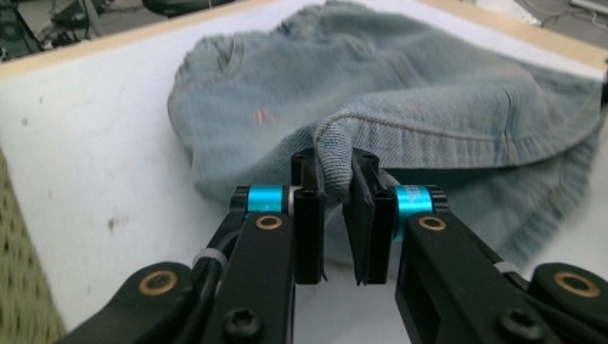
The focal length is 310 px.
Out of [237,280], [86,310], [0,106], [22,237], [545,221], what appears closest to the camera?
[237,280]

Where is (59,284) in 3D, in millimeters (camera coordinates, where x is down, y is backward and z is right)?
(65, -177, -140)

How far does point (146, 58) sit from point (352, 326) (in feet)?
1.118

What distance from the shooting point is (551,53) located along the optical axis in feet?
1.245

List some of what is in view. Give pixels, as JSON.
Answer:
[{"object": "hem", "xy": [333, 154]}]

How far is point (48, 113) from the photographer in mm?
277

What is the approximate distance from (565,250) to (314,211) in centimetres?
20.6

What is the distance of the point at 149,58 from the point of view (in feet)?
1.130

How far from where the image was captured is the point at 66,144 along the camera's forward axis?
9.91 inches

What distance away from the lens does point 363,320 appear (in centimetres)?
16.7

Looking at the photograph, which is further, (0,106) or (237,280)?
(0,106)

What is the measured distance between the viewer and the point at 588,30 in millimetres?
1881

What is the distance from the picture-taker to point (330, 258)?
0.618ft

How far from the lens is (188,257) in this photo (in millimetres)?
189

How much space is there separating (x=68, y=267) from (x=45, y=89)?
0.703ft

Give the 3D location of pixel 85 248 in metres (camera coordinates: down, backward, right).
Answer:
(0.048, -0.191, -0.136)

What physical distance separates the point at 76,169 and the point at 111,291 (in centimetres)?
11.0

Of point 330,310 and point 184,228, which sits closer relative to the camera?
point 330,310
